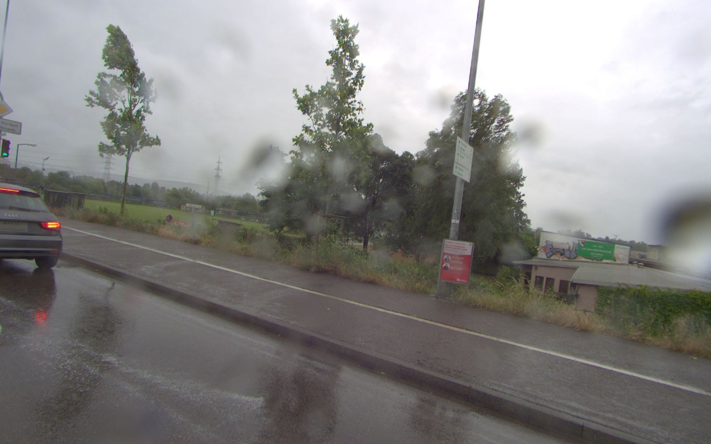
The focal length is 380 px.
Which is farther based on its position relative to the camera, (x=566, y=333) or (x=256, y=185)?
(x=256, y=185)

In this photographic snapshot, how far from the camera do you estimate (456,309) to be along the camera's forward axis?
289 inches

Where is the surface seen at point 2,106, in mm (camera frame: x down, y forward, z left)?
(-5403, 18721, 17070)

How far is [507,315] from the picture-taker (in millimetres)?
7338

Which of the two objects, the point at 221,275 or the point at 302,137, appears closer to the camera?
the point at 221,275

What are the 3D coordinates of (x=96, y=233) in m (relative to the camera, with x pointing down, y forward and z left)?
(0.38, 12.33, 8.34)

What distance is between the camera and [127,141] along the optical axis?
59.2 feet

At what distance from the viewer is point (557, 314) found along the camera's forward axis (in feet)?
23.4

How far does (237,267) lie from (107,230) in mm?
7529

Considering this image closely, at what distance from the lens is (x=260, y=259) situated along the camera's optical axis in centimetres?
1094

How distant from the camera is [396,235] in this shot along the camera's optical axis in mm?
45877

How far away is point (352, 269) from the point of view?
9.38 meters

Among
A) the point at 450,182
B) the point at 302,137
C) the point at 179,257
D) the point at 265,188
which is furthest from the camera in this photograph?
the point at 265,188

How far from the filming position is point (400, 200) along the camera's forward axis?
38.9 meters

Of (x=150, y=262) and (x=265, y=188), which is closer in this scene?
(x=150, y=262)

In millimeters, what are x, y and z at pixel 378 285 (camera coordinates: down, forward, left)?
(1433, 8886, -540)

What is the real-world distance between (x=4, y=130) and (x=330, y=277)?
19.8 m

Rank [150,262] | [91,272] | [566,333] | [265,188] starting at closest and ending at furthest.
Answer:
[566,333], [91,272], [150,262], [265,188]

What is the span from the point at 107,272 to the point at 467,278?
23.6 ft

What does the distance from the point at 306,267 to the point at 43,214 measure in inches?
211

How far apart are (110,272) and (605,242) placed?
54.5 m

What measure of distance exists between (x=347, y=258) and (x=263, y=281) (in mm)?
2837

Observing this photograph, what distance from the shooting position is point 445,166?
32317 millimetres
